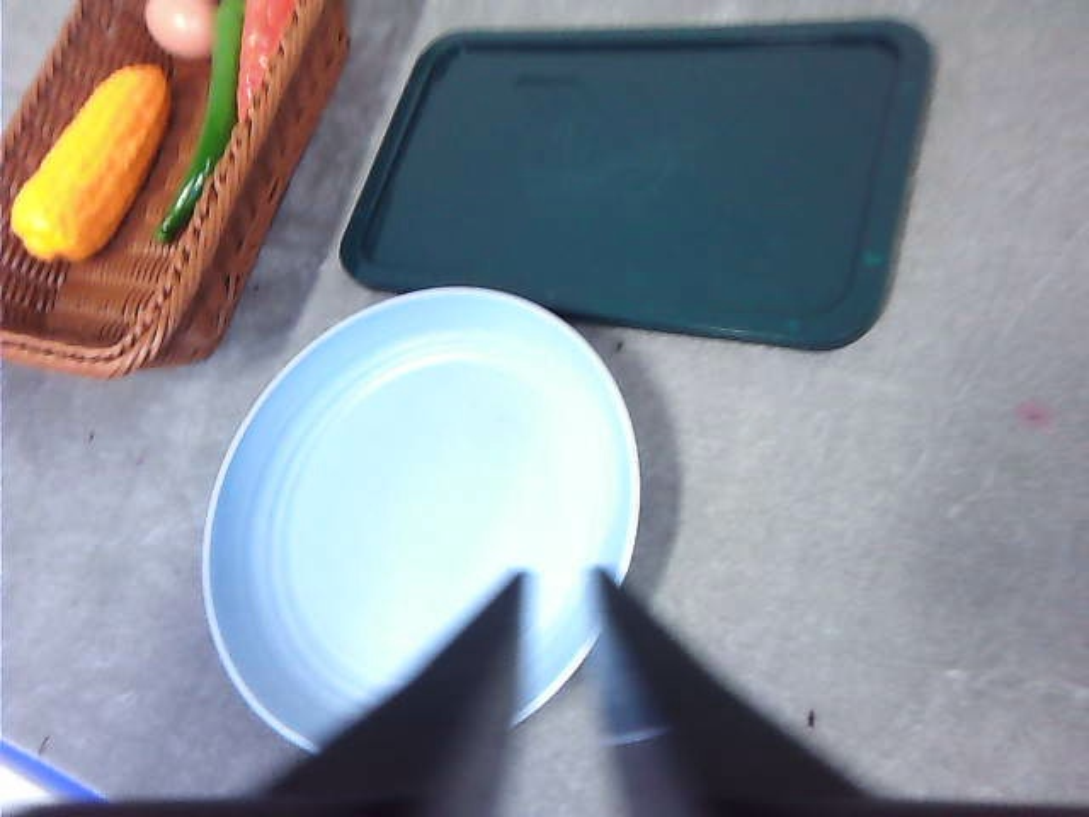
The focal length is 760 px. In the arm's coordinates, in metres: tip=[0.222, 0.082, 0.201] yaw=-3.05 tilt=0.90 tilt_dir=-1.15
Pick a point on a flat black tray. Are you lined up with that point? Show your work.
Flat black tray: at (647, 171)
Spot straight below the gripper: (743, 703)
Error right in the image ≈ -0.019 m
Error up in the image ≈ 0.236 m
Image right, in the arm's axes = (cos(yaw), sin(yaw)) = (cos(-3.05), sin(-3.05)) = (-0.996, -0.091)
Image up, in the arm's axes = (-sin(yaw), cos(yaw)) = (0.091, -0.996)
Move = error right · image right + error up · image up = -0.019 · (-0.996, -0.091) + 0.236 · (0.091, -0.996) = (0.040, -0.233) m
New position = tip + move = (0.222, 0.082) + (0.040, -0.233) = (0.262, -0.151) m
Distance to move = √(0.040² + (-0.233)²) = 0.236 m
Lined up (within 0.02 m)? 0.236 ≥ 0.02, so no
